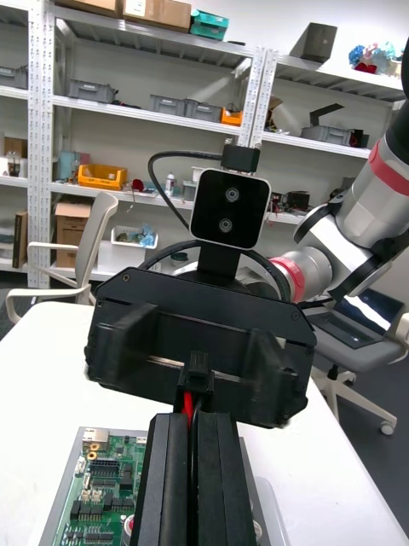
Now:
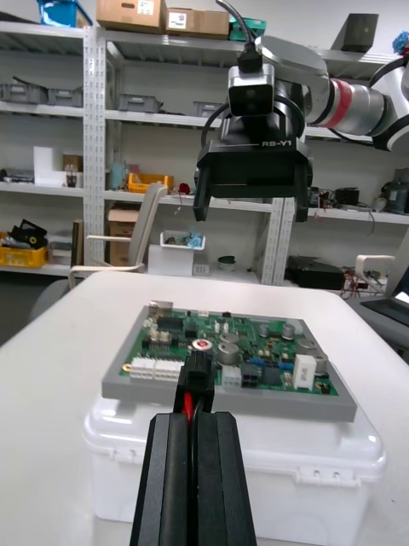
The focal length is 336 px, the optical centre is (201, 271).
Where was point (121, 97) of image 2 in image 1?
[71, 83]
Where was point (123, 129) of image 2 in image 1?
[74, 114]
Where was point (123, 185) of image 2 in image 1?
[72, 177]
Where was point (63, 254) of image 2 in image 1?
[4, 247]
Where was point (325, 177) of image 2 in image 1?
[278, 178]
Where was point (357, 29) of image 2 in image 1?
[316, 39]
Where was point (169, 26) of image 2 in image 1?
[126, 12]
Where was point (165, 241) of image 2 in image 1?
[116, 238]
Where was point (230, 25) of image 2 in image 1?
[191, 18]
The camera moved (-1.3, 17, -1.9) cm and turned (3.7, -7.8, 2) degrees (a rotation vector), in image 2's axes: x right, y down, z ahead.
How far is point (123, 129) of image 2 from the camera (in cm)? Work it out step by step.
In image 1: (74, 114)
Lens distortion: small
Without the rotation = (74, 114) rotated by (-3.7, 7.8, -2) degrees = (122, 149)
Shift in y = 149 - 129 = 20 px
Pixels from centre = 149 - 271 = -122 px
Depth = (focal length · move down - pixels from centre · move ahead) / shift = (336 · 17 - (-122) · (-1.9)) / 20 = (5712 - 231.8) / 20 = 5480.2 / 20 = 274.0 cm
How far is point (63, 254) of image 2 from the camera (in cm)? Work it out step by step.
In image 1: (4, 247)
Lens distortion: small
Without the rotation = (4, 247) rotated by (-3.7, 7.8, -2) degrees = (61, 275)
Shift in y = 275 - 254 = 21 px
Pixels from centre = 275 - 271 = 4 px
Depth = (focal length · move down - pixels from centre · move ahead) / shift = (336 · 17 - 4 · (-1.9)) / 21 = (5712 - (-7.6)) / 21 = 5719.6 / 21 = 272.4 cm
